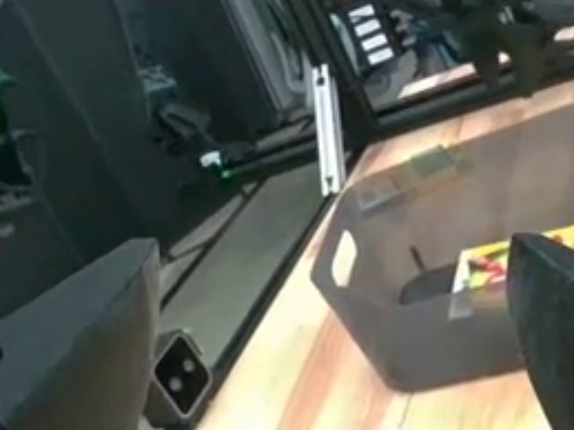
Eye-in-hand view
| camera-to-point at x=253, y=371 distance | 19.3 in |
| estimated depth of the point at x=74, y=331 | 2.9 in |
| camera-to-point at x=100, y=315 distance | 3.1 in |
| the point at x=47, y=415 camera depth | 2.5 in |
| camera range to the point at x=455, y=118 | 29.8 in |
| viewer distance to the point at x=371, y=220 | 18.9 in |
